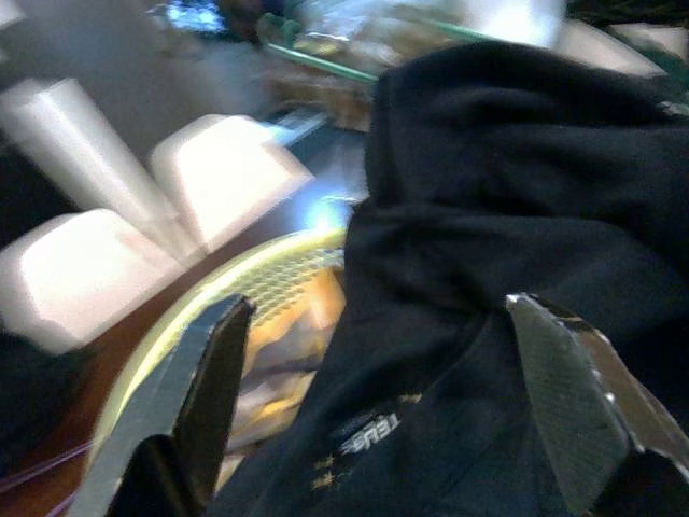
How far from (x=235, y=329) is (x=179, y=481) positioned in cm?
3.3

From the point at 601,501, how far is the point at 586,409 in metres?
0.014

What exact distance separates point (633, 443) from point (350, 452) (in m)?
0.143

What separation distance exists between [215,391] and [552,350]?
0.224 ft

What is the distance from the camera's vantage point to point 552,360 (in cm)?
9.0

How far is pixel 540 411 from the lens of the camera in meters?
0.094

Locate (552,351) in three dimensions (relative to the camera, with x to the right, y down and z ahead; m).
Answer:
(0.042, 0.020, 0.090)

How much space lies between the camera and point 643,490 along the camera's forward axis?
0.067m

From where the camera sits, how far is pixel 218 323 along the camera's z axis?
0.089 metres

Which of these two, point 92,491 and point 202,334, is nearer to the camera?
point 92,491

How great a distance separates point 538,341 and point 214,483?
73mm

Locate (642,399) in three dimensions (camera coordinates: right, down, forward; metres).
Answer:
(0.048, 0.023, 0.071)

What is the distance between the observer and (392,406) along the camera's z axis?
0.658 feet

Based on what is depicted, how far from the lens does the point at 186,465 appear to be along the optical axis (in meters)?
0.071

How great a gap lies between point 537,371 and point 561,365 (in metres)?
0.011

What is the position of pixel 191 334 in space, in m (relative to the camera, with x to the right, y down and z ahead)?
(-0.031, 0.015, 0.086)

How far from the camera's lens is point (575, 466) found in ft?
0.260

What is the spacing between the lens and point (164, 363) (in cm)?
7.9

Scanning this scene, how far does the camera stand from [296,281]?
1.314ft
